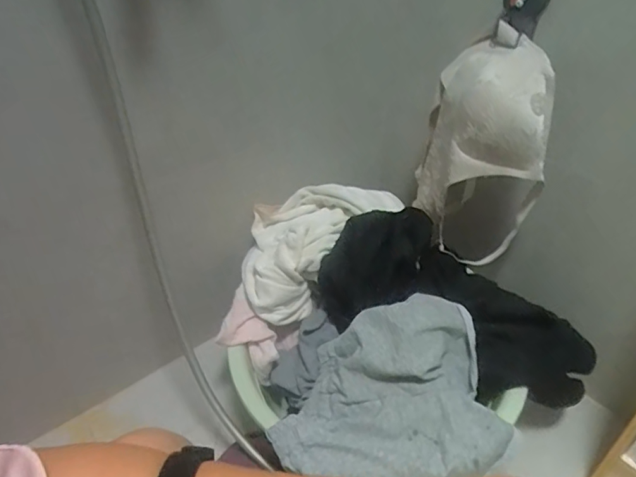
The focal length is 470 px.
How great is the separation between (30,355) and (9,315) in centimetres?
8.9

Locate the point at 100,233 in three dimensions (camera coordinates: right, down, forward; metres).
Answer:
(-0.313, -0.007, 0.670)

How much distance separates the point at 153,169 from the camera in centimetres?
72.3

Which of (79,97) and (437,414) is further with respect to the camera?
(437,414)

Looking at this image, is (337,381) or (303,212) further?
(303,212)

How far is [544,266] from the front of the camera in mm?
847

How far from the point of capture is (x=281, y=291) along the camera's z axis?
75.7 centimetres

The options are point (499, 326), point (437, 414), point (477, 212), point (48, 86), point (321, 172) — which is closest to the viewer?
point (48, 86)

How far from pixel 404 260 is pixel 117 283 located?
44.8 cm

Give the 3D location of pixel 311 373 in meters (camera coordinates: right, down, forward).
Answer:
(-0.011, 0.206, 0.724)

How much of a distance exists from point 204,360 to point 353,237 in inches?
16.33

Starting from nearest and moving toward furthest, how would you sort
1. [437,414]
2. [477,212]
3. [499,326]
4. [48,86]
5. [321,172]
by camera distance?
[48,86] < [437,414] < [499,326] < [477,212] < [321,172]

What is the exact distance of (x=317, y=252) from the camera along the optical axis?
0.750 metres

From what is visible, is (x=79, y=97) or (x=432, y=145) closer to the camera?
(x=79, y=97)

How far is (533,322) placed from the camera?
741 millimetres

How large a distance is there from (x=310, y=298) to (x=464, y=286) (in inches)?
10.46

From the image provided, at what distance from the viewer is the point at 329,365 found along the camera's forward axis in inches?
28.27

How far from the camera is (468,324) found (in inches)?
27.30

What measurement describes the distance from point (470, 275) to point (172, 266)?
1.783 feet

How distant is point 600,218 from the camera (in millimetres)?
750

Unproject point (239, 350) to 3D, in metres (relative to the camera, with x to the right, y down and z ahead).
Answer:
(-0.125, 0.179, 0.750)

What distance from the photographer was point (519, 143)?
0.683 meters

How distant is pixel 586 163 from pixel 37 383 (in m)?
0.941
